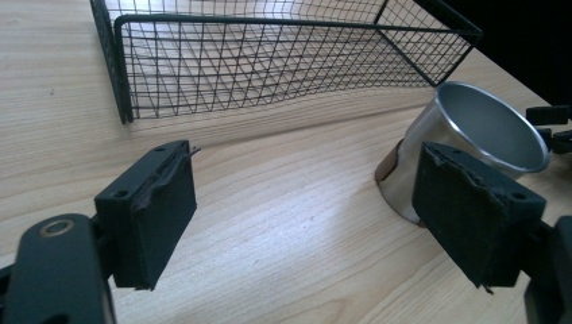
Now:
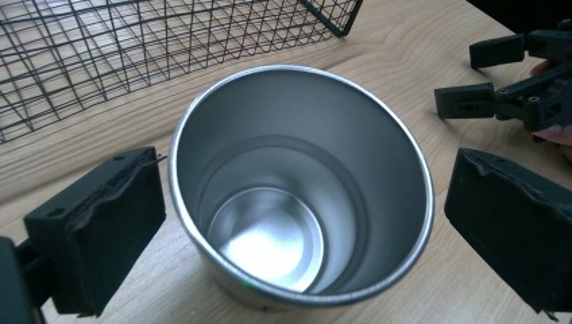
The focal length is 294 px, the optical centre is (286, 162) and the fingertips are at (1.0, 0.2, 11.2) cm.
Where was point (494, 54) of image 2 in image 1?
[545, 116]
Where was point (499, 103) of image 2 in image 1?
[557, 141]
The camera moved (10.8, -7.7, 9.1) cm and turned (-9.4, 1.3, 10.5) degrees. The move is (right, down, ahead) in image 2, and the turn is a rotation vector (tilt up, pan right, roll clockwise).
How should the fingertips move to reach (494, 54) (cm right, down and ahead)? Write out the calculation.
Match in image 1: (545, 116)
Lens distortion: small
Without the rotation = (545, 116) rotated by (9.4, -1.3, -10.5) degrees = (529, 18)
Shift in y = 18 − 54 = -36 px
Pixels from centre = 18 − 162 = -144 px
Depth = (focal length × move down − pixels from centre × move ahead) ÷ shift = (294 × (-7.7) − (-144) × 9.1) ÷ (-36) = (-2263.8 − (-1310.4)) ÷ (-36) = -953.4 ÷ (-36) = 26.5 cm
Right of the camera ≈ 19.0 cm
Down from the camera ≈ -9.8 cm
Offset = (right, down, depth) − fingertips = (19.0, -9.8, 26.5) − (1.0, 0.2, 11.2) = (18.0, -10.0, 15.3) cm
Between the fingers? no
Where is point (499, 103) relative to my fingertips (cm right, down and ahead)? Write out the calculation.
Match in image 1: (557, 141)
Lens distortion: small
Without the rotation = (557, 141) rotated by (9.4, -1.3, -10.5) degrees = (542, 43)
Shift in y = 43 − 103 = -60 px
Pixels from centre = 43 − 162 = -119 px
Depth = (focal length × move down − pixels from centre × move ahead) ÷ shift = (294 × (-7.7) − (-119) × 9.1) ÷ (-60) = (-2263.8 − (-1082.9)) ÷ (-60) = -1180.9 ÷ (-60) = 19.7 cm
Right of the camera ≈ 14.5 cm
Down from the camera ≈ -4.0 cm
Offset = (right, down, depth) − fingertips = (14.5, -4.0, 19.7) − (1.0, 0.2, 11.2) = (13.5, -4.2, 8.5) cm
Between the fingers? no
